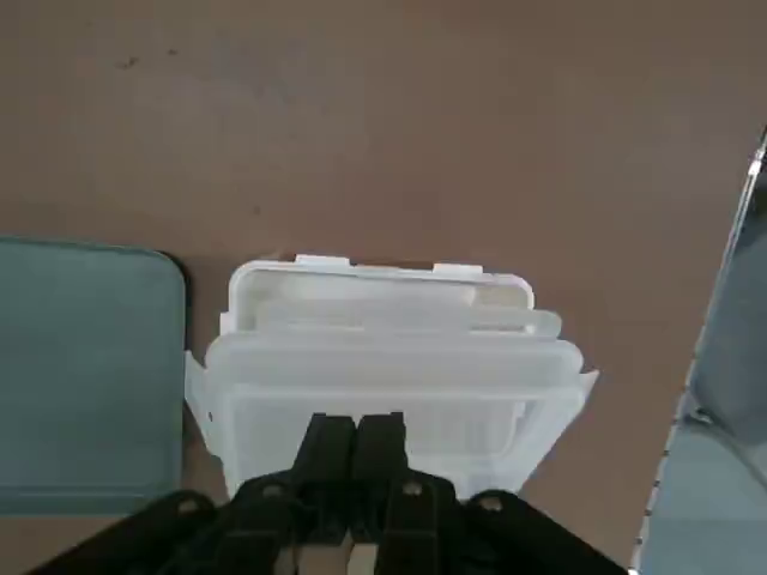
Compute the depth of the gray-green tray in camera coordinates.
39.6 cm

